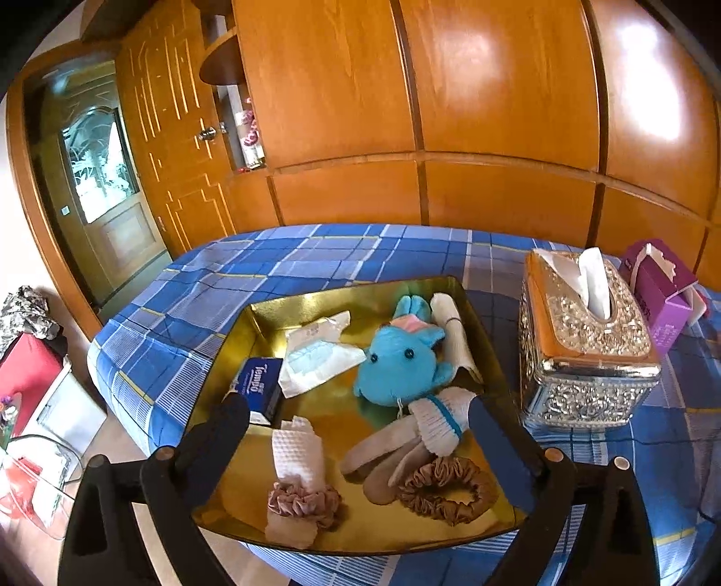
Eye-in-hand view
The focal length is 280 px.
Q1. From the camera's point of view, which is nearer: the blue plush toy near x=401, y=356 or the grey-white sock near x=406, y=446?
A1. the grey-white sock

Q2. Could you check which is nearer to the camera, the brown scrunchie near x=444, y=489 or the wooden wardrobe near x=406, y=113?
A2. the brown scrunchie

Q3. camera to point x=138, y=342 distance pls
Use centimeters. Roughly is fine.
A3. 41 cm

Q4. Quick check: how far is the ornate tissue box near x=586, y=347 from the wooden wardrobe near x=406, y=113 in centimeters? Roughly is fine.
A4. 50 cm

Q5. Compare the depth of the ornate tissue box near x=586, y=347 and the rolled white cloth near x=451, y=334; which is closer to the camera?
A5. the ornate tissue box

